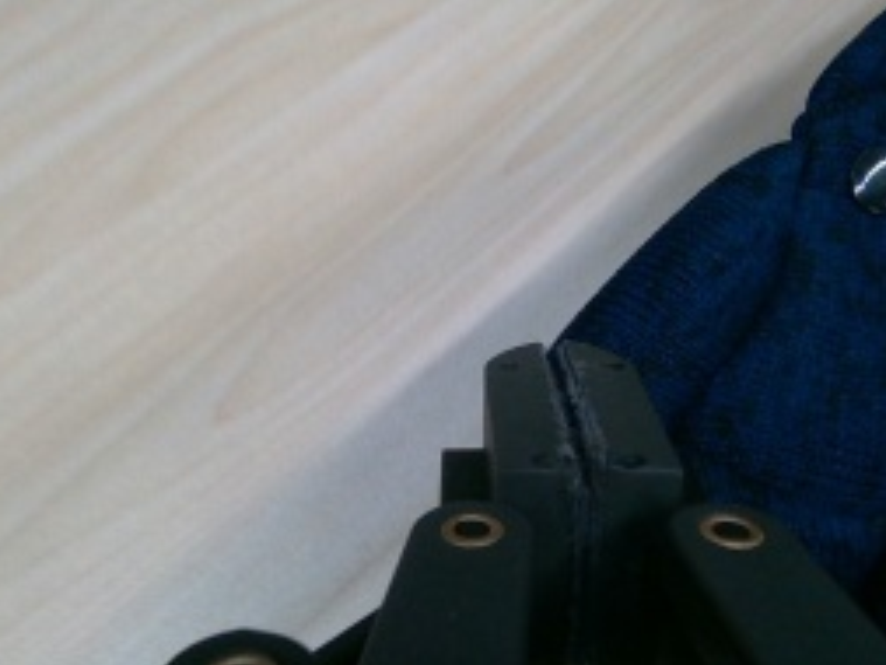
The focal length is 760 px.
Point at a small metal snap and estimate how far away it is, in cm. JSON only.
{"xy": [880, 180], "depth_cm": 13.0}
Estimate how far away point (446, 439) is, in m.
0.177
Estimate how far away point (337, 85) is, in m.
0.226
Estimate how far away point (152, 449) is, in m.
0.176
